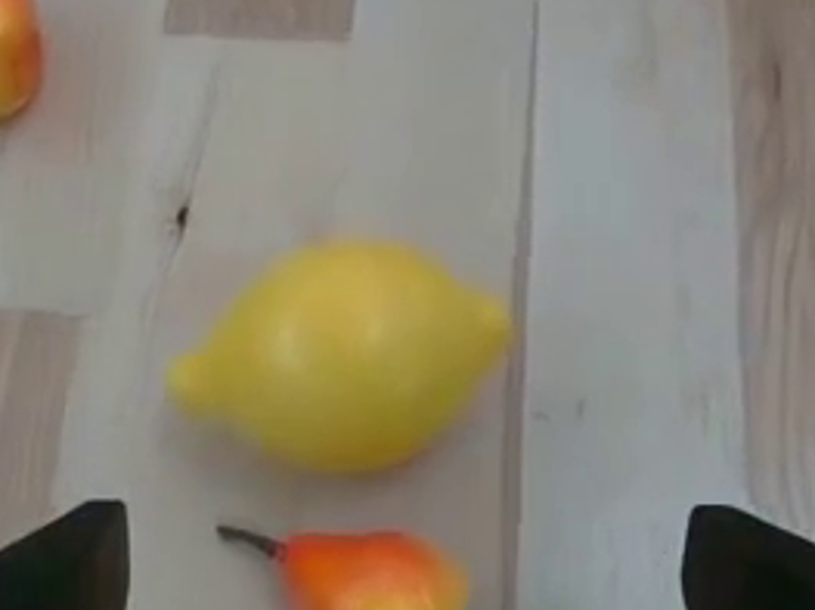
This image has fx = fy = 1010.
- required jaw opening for the yellow lemon seen at 351,351 (inches): 2
